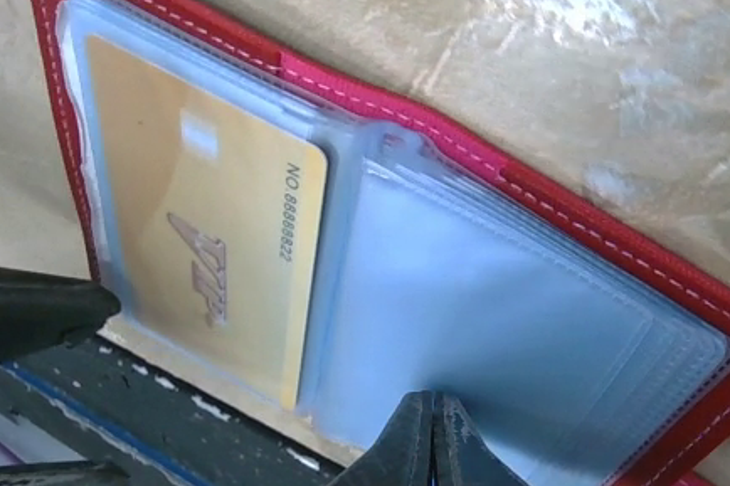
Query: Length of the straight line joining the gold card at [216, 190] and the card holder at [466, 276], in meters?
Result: 0.057 meters.
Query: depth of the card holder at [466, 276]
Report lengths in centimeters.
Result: 12.2 centimeters.
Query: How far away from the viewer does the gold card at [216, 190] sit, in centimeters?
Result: 13.8 centimeters.
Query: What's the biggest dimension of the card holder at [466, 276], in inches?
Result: 6.4 inches.
